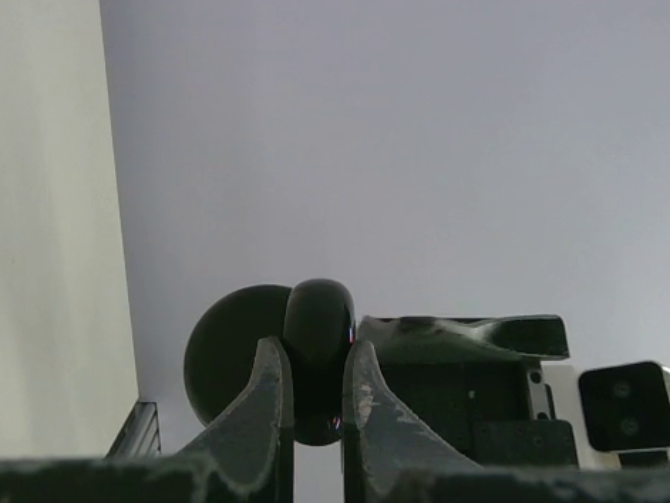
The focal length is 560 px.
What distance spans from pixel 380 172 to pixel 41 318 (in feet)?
1.51

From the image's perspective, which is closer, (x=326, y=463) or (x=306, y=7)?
(x=306, y=7)

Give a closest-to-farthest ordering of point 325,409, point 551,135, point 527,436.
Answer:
point 325,409 < point 527,436 < point 551,135

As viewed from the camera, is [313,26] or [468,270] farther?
[468,270]

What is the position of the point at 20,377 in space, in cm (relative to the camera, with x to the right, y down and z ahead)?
(-24.1, 9.6, 41.6)

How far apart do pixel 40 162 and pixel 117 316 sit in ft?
0.84

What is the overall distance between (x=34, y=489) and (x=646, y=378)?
27.9 cm

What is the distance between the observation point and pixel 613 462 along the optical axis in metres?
0.25

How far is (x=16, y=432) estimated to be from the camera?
1.327ft

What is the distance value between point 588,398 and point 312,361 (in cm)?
17.9

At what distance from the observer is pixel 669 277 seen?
82.6 cm

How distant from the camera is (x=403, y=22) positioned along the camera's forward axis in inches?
28.37

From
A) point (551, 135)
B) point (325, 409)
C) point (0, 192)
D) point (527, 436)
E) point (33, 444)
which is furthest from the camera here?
point (551, 135)

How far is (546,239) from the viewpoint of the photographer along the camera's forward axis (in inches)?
31.44

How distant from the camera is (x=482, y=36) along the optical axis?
73.1 cm

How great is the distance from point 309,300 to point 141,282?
0.68 m

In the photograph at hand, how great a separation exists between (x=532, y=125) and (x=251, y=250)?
16.56 inches

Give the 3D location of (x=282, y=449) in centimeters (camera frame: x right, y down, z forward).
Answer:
(-0.8, 2.9, 7.9)

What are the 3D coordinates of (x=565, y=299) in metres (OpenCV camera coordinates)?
(0.342, 0.071, 0.822)

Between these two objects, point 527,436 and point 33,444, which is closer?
point 527,436

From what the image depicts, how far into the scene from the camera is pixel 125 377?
695mm

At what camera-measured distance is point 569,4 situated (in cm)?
73.1

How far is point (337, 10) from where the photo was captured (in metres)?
0.71
